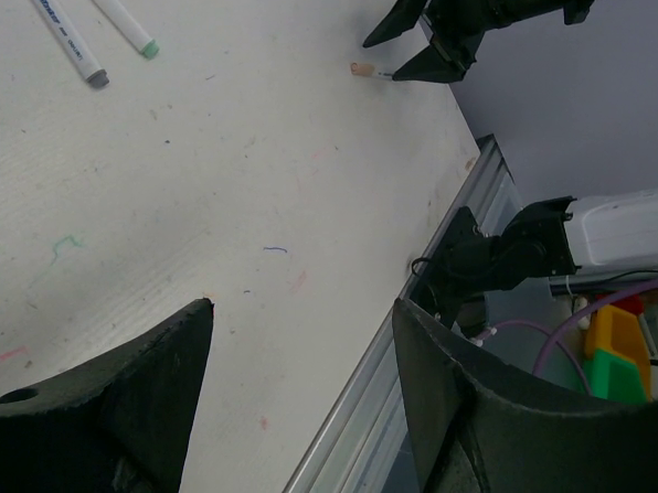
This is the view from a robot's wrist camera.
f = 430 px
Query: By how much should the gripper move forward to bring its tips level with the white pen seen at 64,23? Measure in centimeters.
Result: Approx. 18.5cm.
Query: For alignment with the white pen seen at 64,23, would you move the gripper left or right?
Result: It's left for the white pen seen at 64,23.
